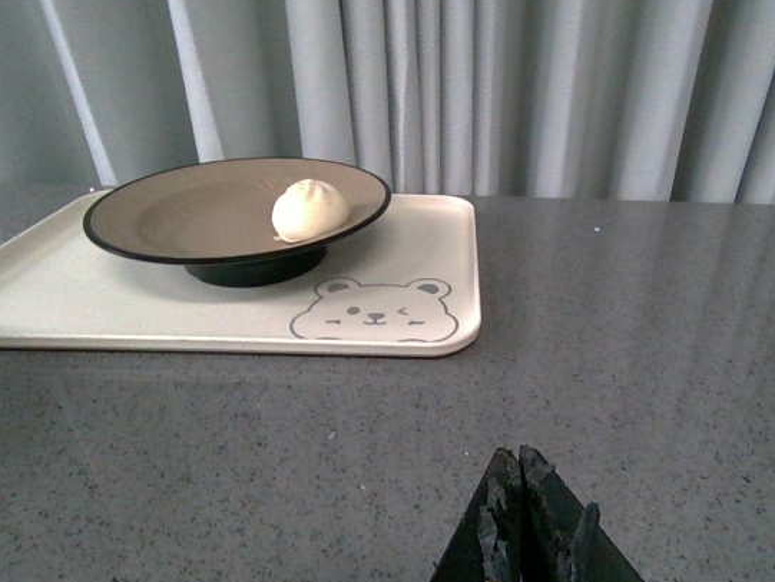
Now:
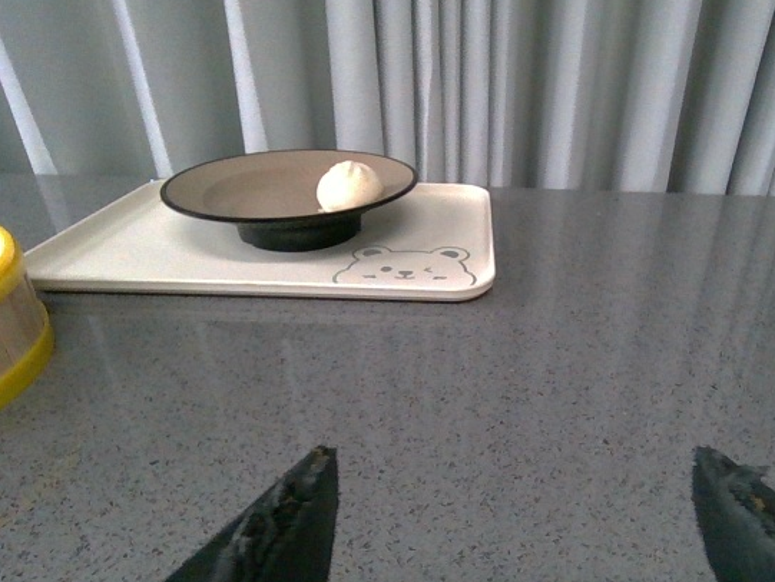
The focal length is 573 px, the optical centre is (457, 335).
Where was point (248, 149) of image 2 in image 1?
[201, 154]
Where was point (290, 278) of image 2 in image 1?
[238, 325]
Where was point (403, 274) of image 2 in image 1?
[373, 318]
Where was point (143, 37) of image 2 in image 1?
[71, 28]
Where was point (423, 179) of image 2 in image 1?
[399, 189]
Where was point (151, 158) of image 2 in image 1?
[91, 163]
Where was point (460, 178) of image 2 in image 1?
[441, 185]
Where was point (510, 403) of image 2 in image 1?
hidden
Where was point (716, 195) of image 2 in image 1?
[725, 204]
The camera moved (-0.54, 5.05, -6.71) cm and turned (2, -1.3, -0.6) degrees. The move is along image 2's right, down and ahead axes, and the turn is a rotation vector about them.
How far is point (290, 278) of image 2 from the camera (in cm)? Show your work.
In image 1: (238, 325)
Lens distortion: small
With the camera's turn undone = (238, 325) rotated by (-2, 1.3, 0.6) degrees = (253, 343)
Shift in y = 343 − 278 = 65 px
Pixels from centre = 343 − 335 = 8 px
Depth = (focal length × move down − pixels from centre × move ahead) / shift = (573 × 5.05 − 8 × (-6.71)) / 65 = (2893.65 − (-53.68)) / 65 = 2947.33 / 65 = 45.3 cm
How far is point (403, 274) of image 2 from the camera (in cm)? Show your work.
In image 1: (373, 318)
Lens distortion: small
With the camera's turn undone = (373, 318) rotated by (-2, 1.3, 0.6) degrees = (386, 337)
Shift in y = 337 − 274 = 63 px
Pixels from centre = 337 − 335 = 2 px
Depth = (focal length × move down − pixels from centre × move ahead) / shift = (573 × 5.05 − 2 × (-6.71)) / 63 = (2893.65 − (-13.42)) / 63 = 2907.07 / 63 = 46.1 cm
